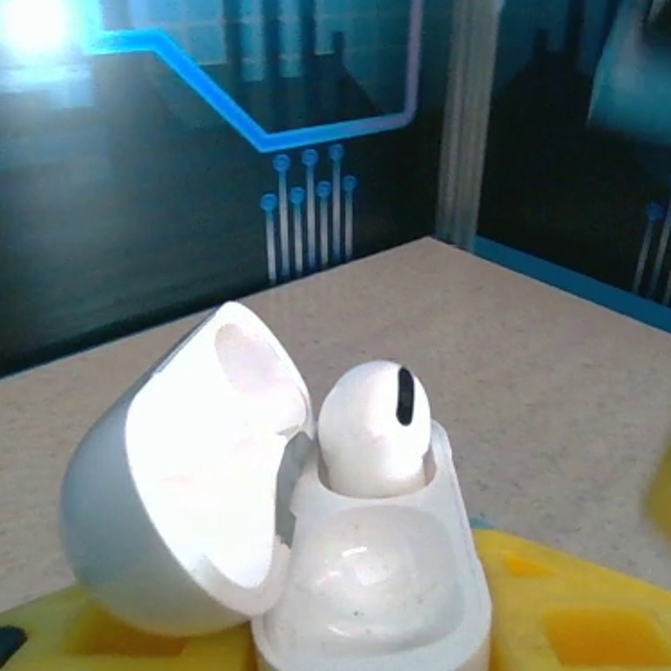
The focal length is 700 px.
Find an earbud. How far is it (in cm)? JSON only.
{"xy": [375, 423], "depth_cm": 8.3}
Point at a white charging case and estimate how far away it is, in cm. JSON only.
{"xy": [204, 522], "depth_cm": 5.5}
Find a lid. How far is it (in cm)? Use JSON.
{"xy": [182, 477], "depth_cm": 5.6}
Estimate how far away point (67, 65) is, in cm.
55.8
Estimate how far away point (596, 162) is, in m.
0.77
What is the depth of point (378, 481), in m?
0.08
